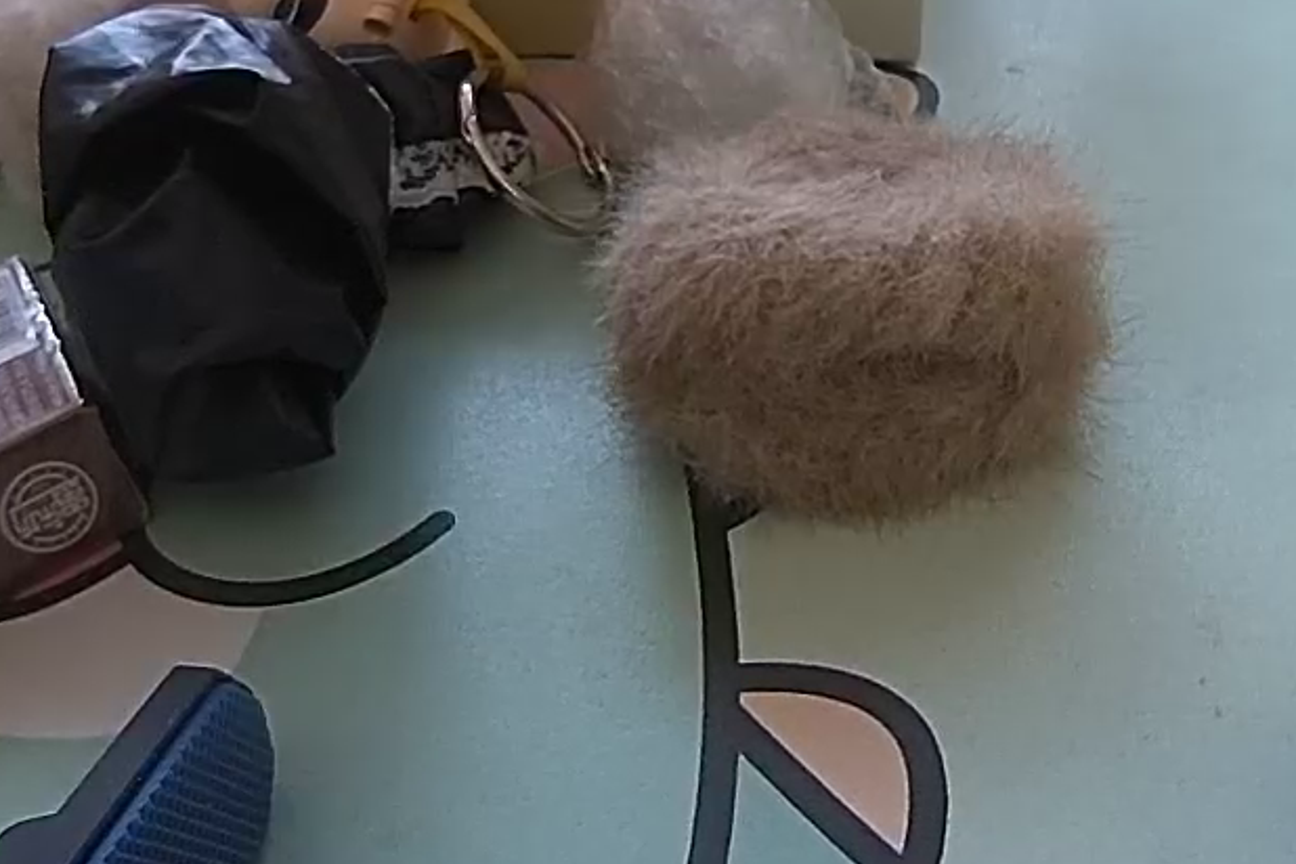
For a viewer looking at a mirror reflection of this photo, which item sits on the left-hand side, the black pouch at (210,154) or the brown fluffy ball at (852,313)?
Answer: The brown fluffy ball.
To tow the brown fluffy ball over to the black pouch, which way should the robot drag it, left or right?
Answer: Left.
